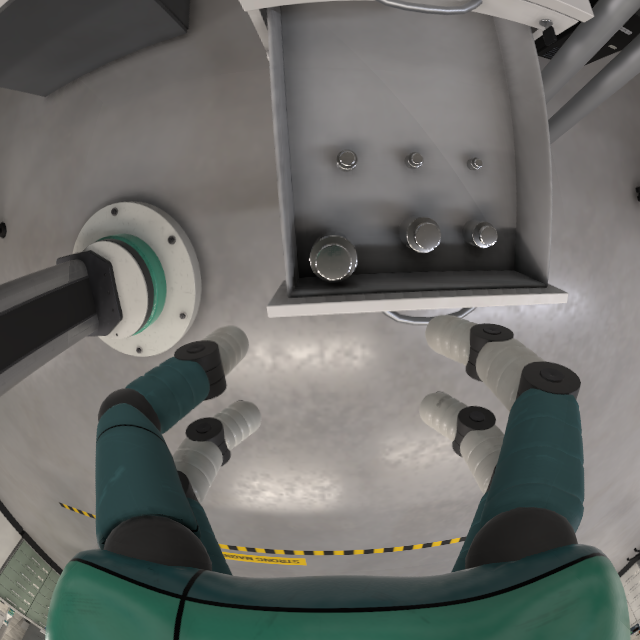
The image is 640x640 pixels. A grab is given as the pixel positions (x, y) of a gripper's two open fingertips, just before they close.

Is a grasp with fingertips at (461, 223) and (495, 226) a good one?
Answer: Yes

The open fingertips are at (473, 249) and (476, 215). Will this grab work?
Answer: Yes

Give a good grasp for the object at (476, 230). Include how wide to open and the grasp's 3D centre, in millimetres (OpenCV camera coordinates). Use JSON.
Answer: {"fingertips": [[474, 252], [481, 214]], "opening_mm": 60, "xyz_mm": [241, -132, 436]}

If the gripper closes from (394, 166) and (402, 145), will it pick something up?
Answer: No

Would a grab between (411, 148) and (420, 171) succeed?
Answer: Yes

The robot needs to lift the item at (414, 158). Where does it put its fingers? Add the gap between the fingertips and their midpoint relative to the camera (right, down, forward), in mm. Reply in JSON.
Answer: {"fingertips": [[403, 148], [419, 174]], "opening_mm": 46, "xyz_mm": [136, -235, 425]}

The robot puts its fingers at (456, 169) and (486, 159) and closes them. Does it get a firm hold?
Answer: Yes

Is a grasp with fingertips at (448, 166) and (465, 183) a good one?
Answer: No

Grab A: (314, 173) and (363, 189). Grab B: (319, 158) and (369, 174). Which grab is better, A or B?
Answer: B

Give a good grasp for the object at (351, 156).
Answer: [[328, 158], [362, 167]]

